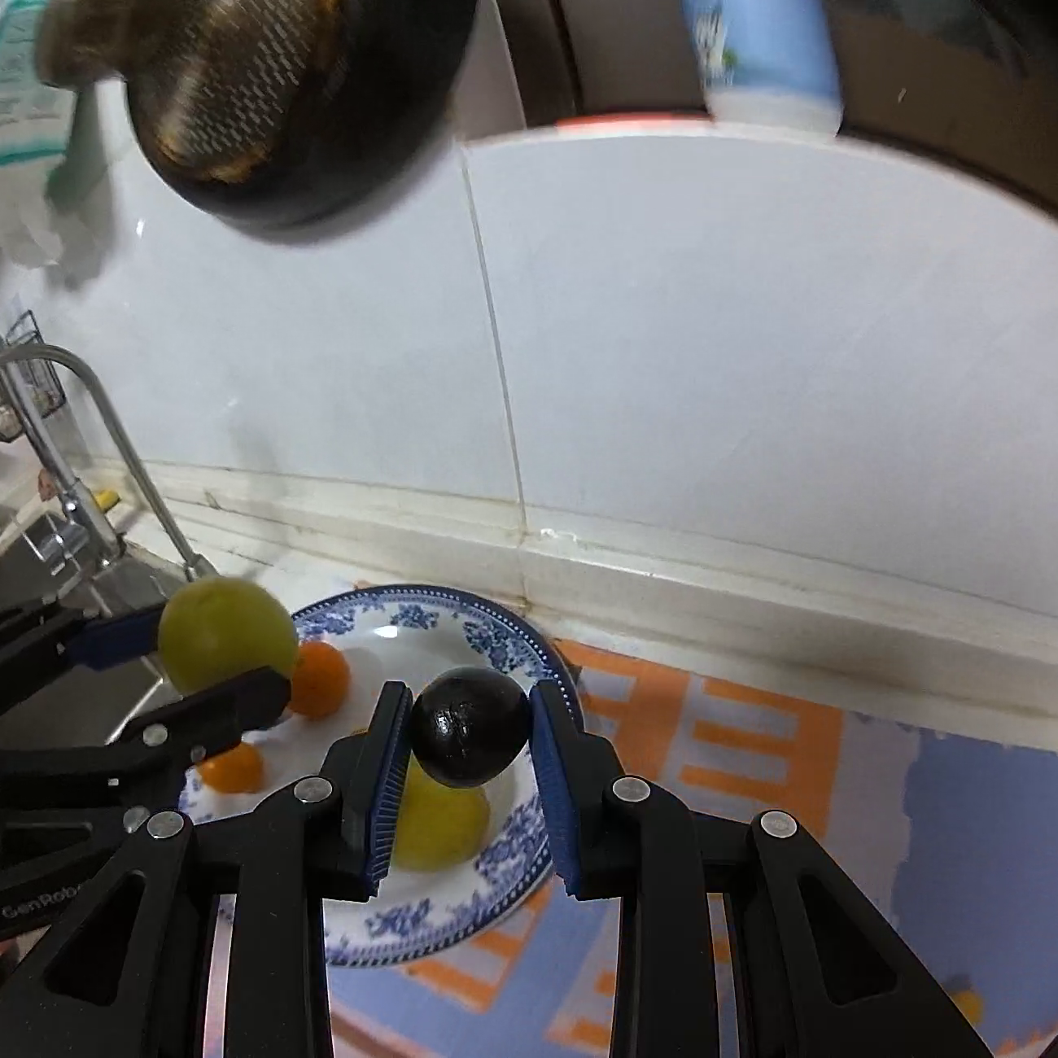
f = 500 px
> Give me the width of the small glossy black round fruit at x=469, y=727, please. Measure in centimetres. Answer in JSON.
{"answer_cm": 2.9}
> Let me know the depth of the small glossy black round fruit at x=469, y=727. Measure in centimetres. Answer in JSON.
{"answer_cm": 10.2}
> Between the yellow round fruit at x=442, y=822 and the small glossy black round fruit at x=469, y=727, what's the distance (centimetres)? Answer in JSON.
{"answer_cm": 9.0}
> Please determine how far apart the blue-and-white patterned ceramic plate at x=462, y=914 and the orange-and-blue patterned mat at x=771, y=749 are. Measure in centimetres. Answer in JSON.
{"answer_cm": 15.6}
